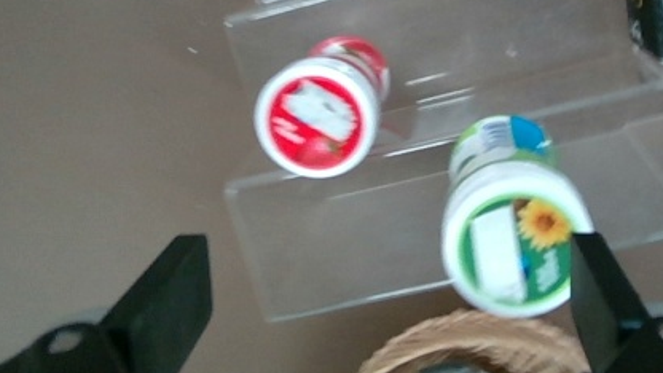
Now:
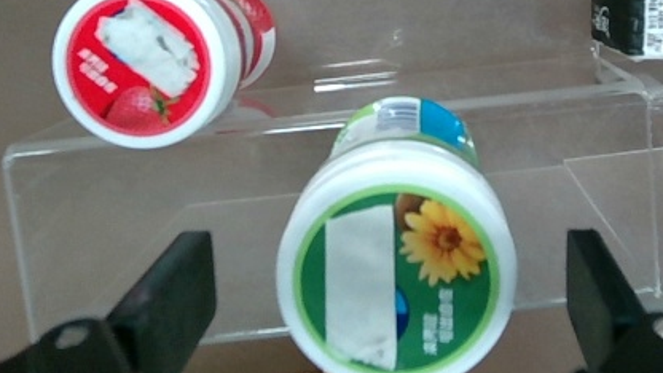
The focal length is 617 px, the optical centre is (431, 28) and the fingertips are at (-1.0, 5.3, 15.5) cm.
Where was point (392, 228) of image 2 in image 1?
[511, 220]
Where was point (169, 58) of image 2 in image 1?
[335, 116]
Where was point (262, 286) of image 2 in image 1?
[415, 256]
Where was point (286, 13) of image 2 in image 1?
[393, 53]
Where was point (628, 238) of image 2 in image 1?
out of view
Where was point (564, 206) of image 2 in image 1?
[627, 173]
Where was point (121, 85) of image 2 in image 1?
[307, 138]
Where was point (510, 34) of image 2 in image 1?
[568, 44]
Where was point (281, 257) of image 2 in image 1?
[446, 242]
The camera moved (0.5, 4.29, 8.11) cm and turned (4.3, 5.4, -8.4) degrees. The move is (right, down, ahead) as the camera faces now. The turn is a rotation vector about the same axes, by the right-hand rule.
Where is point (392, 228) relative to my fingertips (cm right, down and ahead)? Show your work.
In image 1: (511, 220)
Lens distortion: small
With the camera's turn undone = (511, 220) rotated by (-4.3, -5.4, 8.4) degrees = (421, 276)
Disparity in y = 276 - 228 = 48 px
Pixels from centre = 276 - 28 = 248 px
Depth = (focal length * move down - pixels from centre * move ahead) / disparity = (617 * 4.29 - 248 * 8.11) / 48 = (2646.93 - 2011.28) / 48 = 635.65 / 48 = 13.2 cm
Right of the camera = (x - centre x) * depth / focal length = (392 - 431) * 13.2 / 617 = -0.8 cm
Down from the camera = (y - centre y) * depth / focal length = (228 - 28) * 13.2 / 617 = 4.3 cm
From the fingertips = (right, down, depth) - fingertips = (-0.8, 4.3, 13.2) - (-1.0, 5.3, 15.5) = (0.2, -1.0, -2.3) cm
Would the fingertips close on that exact spot? maybe
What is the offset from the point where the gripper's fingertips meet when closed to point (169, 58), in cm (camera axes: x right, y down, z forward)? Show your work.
In image 1: (335, 116)
Lens distortion: small
With the camera's turn undone = (335, 116) rotated by (-4.3, -5.4, 8.4) degrees = (257, 146)
Disparity in x = 257 - 169 = 88 px
Pixels from centre = 257 - 431 = -174 px
Depth = (focal length * move right - pixels from centre * move ahead) / disparity = (617 * 0.5 - (-174) * 8.11) / 88 = (308.5 - (-1411.14)) / 88 = 1719.64 / 88 = 19.5 cm
Right of the camera = (x - centre x) * depth / focal length = (169 - 431) * 19.5 / 617 = -8.3 cm
Down from the camera = (y - centre y) * depth / focal length = (58 - 28) * 19.5 / 617 = 0.9 cm
From the fingertips = (right, down, depth) - fingertips = (-8.3, 0.9, 19.5) - (-1.0, 5.3, 15.5) = (-7.3, -4.4, 4.0) cm
Would the fingertips close on that exact spot? no
